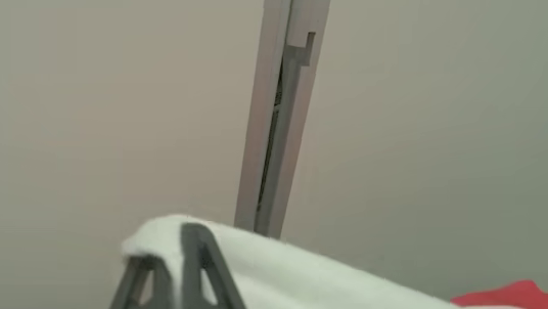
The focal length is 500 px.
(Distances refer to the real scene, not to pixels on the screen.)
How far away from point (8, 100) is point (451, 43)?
1.557ft

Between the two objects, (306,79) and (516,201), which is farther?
(516,201)

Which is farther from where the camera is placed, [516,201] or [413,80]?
[516,201]

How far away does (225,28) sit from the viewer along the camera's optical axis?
0.494 meters

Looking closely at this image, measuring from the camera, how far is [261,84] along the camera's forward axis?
53.8 centimetres

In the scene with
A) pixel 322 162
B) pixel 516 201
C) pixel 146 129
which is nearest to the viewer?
pixel 146 129

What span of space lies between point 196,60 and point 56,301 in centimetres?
31.0

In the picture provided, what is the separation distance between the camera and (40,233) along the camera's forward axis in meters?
0.491

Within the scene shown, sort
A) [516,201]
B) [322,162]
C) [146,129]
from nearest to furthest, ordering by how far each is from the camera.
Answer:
[146,129] < [322,162] < [516,201]

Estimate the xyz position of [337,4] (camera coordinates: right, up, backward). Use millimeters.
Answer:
(61, 148, -536)

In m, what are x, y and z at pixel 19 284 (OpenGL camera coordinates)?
(-0.274, -0.141, -0.502)

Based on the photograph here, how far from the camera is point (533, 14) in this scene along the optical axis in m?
0.642

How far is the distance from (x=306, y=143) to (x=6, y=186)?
325mm

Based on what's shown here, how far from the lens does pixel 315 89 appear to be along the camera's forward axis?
565mm

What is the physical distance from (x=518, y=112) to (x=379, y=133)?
20.0cm

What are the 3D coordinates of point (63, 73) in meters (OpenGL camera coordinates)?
(-0.189, 0.074, -0.440)

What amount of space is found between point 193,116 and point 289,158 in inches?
5.13

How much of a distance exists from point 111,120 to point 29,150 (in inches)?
3.32

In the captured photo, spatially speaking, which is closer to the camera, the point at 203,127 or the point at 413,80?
the point at 203,127

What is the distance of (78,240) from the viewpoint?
512 mm

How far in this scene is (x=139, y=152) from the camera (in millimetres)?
504

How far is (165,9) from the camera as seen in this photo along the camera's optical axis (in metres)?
0.461

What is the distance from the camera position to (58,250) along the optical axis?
0.506 m
